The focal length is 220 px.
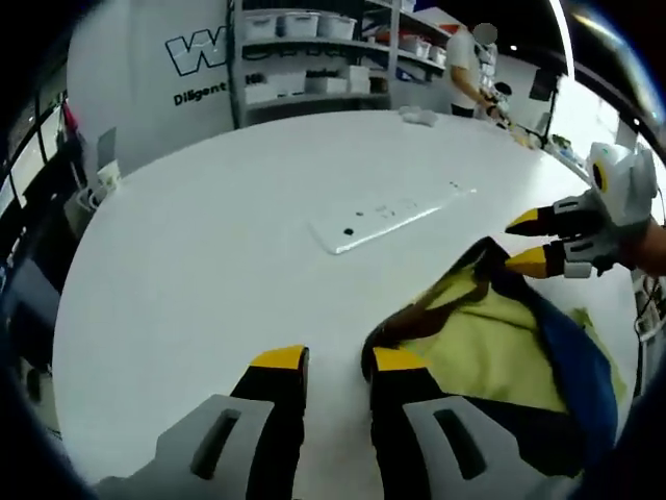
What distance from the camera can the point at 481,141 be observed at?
0.63m

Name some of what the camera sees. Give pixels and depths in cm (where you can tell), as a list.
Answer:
- yellow-green garment (481, 349): 13.4 cm
- white table (208, 240): 22.5 cm
- white power strip panel (391, 215): 26.0 cm
- person (463, 68)

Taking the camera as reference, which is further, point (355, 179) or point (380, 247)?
point (355, 179)

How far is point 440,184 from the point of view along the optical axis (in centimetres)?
32.7

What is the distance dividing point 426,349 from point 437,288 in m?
0.06

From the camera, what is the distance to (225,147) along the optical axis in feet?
1.50

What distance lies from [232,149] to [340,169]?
11.24 inches

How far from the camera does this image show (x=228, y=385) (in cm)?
12.2

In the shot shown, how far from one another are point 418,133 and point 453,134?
184mm

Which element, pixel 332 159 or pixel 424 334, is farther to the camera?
pixel 332 159

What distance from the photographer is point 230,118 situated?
1.75 m

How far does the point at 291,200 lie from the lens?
278 mm

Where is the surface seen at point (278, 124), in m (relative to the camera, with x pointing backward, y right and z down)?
(-0.589, -0.182, -0.385)

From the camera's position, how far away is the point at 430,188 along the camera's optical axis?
31.6 centimetres

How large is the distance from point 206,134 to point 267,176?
208.5 cm

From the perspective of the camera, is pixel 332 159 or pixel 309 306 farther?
pixel 332 159

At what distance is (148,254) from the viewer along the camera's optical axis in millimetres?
205

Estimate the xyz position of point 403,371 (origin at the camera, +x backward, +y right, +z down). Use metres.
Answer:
(-0.078, 0.027, 0.050)
